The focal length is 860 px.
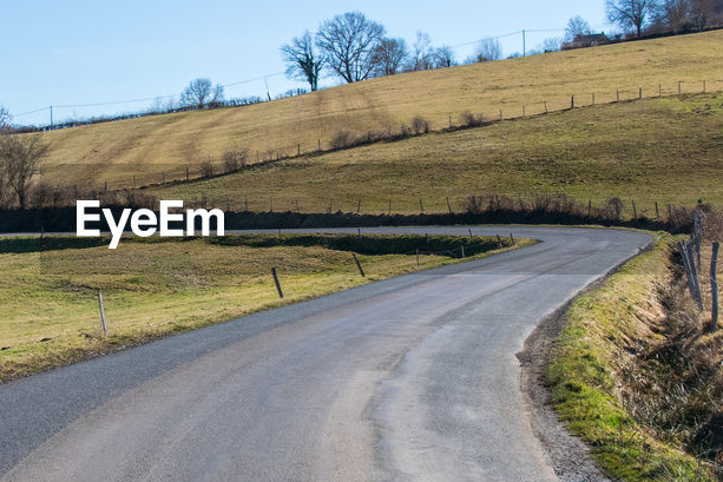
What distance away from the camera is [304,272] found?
41.1 m

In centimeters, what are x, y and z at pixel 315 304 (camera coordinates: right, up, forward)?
(-142, -189, 2583)

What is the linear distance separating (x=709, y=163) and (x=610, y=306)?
4203 cm

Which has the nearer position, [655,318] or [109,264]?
[655,318]

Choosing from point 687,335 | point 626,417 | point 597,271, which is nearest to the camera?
point 626,417

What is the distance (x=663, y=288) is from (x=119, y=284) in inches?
932

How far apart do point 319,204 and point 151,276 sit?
18674 millimetres

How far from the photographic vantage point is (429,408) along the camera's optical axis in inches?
493

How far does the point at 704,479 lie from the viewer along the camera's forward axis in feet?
30.2

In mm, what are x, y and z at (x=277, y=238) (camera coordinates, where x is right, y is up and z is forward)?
(-4807, 145, 48655)

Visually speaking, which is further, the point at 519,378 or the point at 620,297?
the point at 620,297

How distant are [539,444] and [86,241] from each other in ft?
150

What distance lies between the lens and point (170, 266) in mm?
42832

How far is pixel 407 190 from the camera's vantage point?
60.0 m

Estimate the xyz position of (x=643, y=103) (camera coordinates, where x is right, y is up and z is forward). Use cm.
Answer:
(2409, 1199, 7750)

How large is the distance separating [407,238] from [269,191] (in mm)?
18933

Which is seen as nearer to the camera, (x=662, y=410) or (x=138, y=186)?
(x=662, y=410)

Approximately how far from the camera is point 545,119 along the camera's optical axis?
3016 inches

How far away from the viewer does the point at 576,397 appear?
12.9m

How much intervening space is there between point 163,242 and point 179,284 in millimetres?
12491

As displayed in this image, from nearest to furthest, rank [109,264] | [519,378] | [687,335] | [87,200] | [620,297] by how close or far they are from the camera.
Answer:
[519,378]
[687,335]
[620,297]
[109,264]
[87,200]

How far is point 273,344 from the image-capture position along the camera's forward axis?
1801 centimetres

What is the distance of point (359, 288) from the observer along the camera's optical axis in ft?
101
